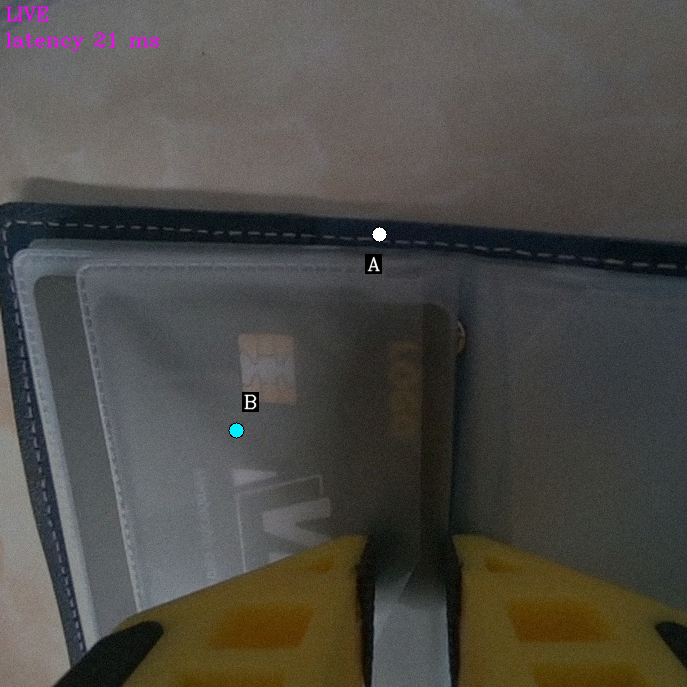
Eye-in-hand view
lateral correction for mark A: Left: 0.5 centimeters
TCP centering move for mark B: Left: 2.8 centimeters / up: 2.2 centimeters
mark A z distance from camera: 8.4 centimeters
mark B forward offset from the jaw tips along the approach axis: 0.6 centimeters
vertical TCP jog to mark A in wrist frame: Up: 5.1 centimeters
